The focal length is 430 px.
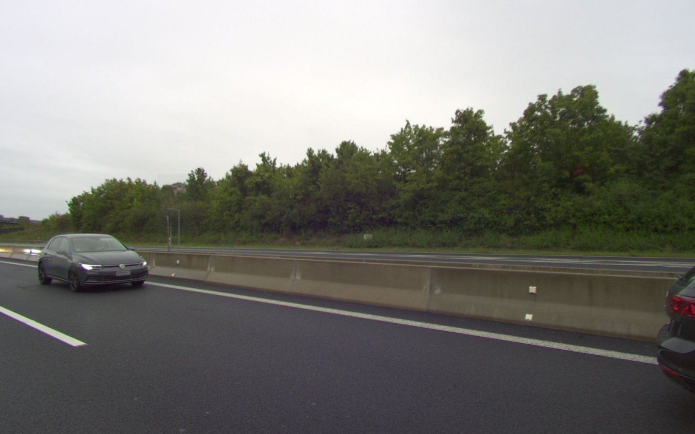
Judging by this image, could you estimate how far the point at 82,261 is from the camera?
1086 centimetres

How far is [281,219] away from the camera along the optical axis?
46456 millimetres

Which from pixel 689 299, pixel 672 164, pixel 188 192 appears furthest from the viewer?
pixel 672 164

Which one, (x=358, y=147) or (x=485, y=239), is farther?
(x=358, y=147)

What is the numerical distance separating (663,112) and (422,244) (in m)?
19.3

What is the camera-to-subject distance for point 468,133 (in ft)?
128

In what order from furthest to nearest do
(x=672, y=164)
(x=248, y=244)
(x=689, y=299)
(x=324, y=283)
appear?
(x=248, y=244), (x=672, y=164), (x=324, y=283), (x=689, y=299)

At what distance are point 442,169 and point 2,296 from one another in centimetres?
3449

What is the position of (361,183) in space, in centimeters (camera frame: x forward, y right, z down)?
(4072, 127, -300)

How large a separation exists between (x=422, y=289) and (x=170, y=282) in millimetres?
8370

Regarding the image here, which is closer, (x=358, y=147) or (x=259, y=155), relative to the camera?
(x=358, y=147)

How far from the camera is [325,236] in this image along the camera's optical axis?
43.6 meters

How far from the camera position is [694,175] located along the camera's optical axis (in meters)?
29.1

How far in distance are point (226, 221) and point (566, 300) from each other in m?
49.1

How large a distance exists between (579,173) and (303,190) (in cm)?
2695

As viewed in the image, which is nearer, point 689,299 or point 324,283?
point 689,299

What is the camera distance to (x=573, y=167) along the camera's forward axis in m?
34.9

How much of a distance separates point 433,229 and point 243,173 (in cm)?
2662

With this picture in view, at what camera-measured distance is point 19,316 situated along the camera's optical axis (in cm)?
735

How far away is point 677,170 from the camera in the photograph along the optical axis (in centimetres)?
3248

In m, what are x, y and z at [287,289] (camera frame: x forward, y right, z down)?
(9.92, -1.40, 1.65)

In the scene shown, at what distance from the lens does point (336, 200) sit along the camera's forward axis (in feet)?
145

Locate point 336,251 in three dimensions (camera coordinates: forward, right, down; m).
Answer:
(35.96, -0.96, 2.83)
